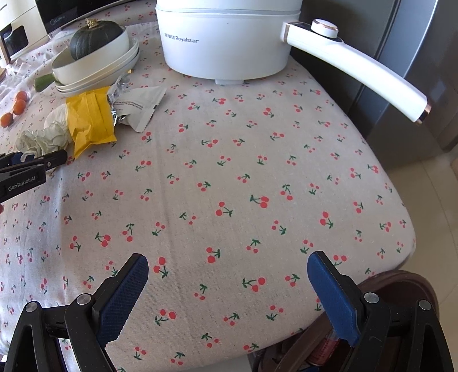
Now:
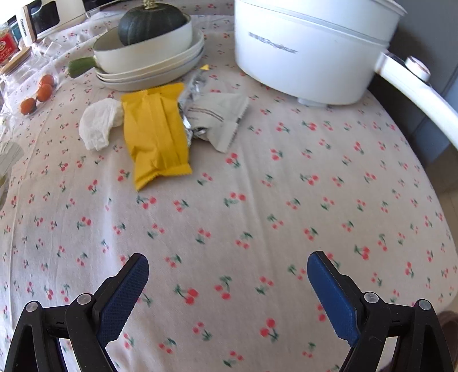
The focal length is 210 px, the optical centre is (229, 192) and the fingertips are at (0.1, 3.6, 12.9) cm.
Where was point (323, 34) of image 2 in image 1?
[216, 20]
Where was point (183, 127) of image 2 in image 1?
[110, 112]
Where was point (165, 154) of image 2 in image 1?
[97, 130]
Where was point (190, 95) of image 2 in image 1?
[116, 91]
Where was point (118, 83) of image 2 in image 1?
[72, 92]
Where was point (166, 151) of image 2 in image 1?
[98, 128]
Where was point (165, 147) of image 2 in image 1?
[97, 124]
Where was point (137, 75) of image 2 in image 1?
[84, 83]
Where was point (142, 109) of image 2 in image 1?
[81, 103]
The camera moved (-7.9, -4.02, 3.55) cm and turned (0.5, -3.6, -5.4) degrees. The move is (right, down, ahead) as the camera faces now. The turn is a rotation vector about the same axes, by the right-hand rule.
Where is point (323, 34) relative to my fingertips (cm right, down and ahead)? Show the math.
In image 1: (216, 20)
Lens distortion: too large to triangulate
Depth by eye ≈ 15.1 cm
Right of the camera ≈ 9.5 cm
Down from the camera ≈ -16.0 cm
Offset = (right, down, depth) - fingertips = (9.5, -16.0, 15.1) - (0.1, 3.6, 12.9) = (9.4, -19.6, 2.2) cm
Would the fingertips close on that exact spot? no
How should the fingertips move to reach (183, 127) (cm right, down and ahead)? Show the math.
In image 1: (110, 112)
Lens distortion: too large to triangulate
Depth by eye ≈ 17.6 cm
Right of the camera ≈ -4.1 cm
Down from the camera ≈ -5.7 cm
Offset = (right, down, depth) - fingertips = (-4.1, -5.7, 17.6) - (0.1, 3.6, 12.9) = (-4.2, -9.3, 4.7) cm
Would the fingertips close on that exact spot? no
